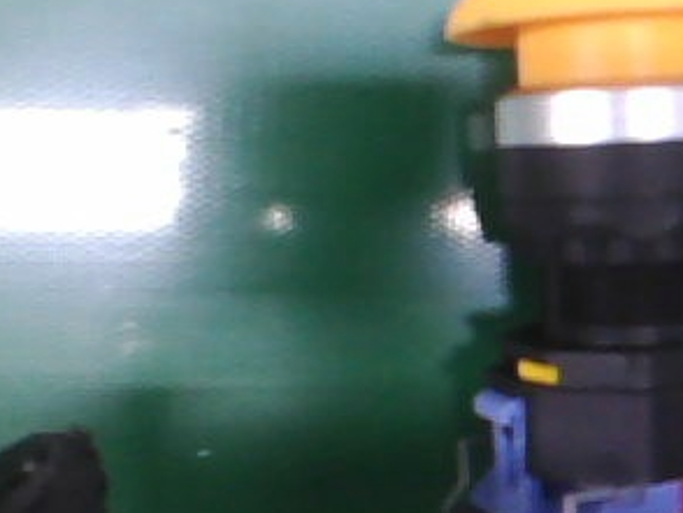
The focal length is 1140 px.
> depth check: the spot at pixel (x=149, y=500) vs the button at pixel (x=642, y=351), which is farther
The spot at pixel (x=149, y=500)
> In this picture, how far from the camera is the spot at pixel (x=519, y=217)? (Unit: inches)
4.8 in
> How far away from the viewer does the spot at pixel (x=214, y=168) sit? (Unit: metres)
0.144 m
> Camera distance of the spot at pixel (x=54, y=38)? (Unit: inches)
5.6 in
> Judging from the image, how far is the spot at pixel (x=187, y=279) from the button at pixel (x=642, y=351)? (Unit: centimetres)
5.9 cm
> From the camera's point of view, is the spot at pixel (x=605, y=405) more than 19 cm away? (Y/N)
N
